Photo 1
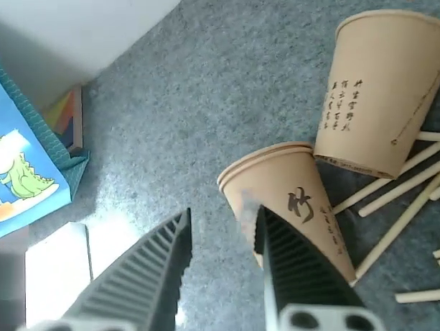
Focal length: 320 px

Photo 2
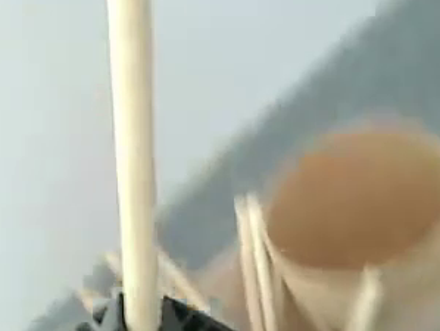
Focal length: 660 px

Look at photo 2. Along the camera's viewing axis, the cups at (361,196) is 0.29 m out.
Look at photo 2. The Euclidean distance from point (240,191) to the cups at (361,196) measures 0.25 m.
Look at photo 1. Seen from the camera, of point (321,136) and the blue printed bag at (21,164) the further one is the blue printed bag at (21,164).
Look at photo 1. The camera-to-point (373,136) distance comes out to 0.19 m.
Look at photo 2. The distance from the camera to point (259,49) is 0.58 m.
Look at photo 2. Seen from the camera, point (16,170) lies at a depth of 0.47 m.
